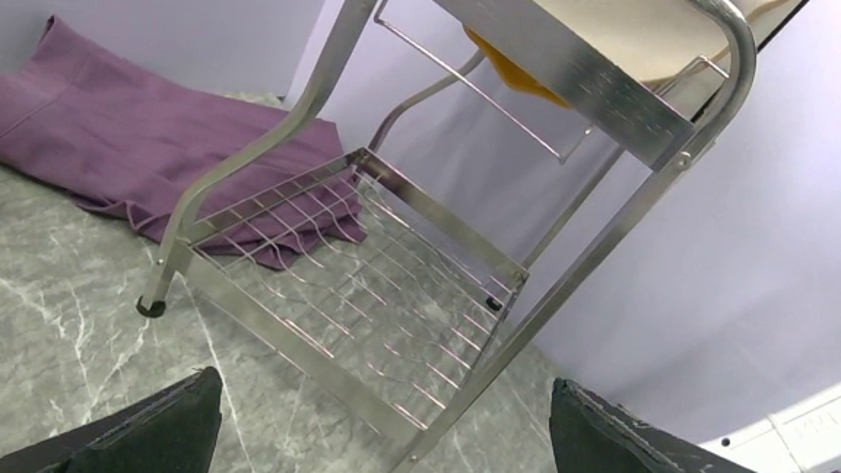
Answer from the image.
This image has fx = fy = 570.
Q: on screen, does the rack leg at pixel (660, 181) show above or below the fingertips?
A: Above
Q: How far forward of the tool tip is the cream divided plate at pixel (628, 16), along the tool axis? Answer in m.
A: 0.23 m
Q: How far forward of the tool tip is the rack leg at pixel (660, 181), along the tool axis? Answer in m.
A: 0.17 m
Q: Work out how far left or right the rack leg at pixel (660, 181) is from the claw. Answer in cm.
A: 14 cm to the right
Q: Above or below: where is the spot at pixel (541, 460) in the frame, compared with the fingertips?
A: Below
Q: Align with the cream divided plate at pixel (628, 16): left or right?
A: Right
